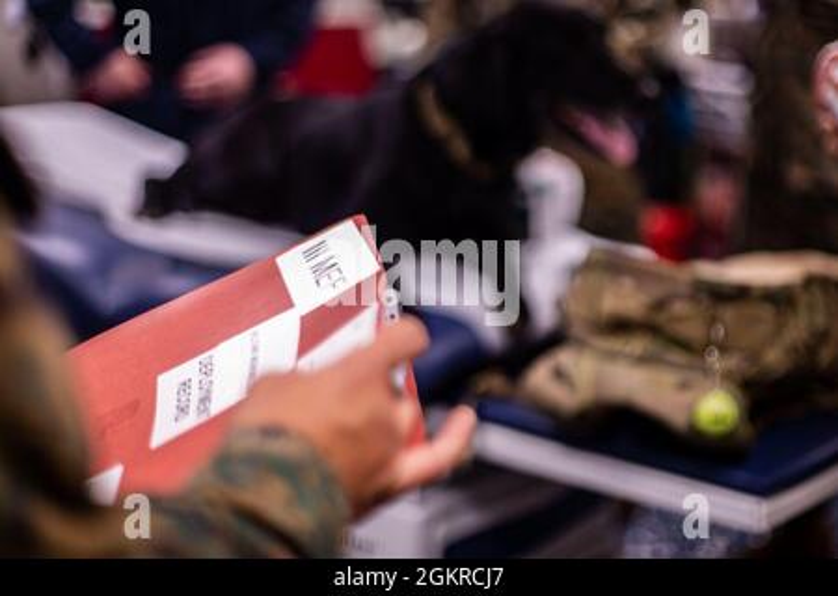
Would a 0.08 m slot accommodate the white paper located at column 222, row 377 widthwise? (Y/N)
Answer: Y.
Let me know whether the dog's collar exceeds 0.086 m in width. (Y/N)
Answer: N.
